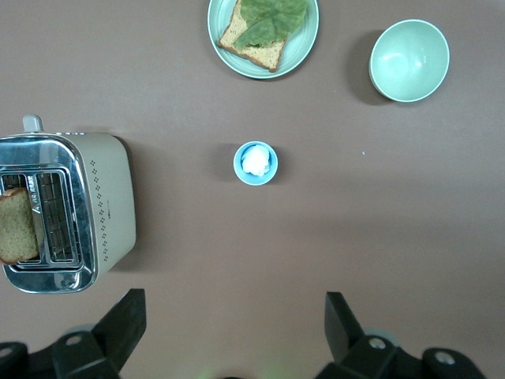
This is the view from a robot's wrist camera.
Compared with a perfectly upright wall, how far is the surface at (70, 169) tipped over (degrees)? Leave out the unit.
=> 76
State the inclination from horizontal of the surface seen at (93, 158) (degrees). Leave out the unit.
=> 90
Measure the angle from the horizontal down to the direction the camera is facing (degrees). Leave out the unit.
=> 80
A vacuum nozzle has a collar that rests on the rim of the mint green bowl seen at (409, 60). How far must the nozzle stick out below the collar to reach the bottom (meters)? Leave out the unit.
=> 0.04
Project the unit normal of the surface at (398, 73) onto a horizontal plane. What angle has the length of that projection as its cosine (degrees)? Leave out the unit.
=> 85
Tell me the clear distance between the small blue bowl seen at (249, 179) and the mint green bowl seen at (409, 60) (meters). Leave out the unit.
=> 0.21
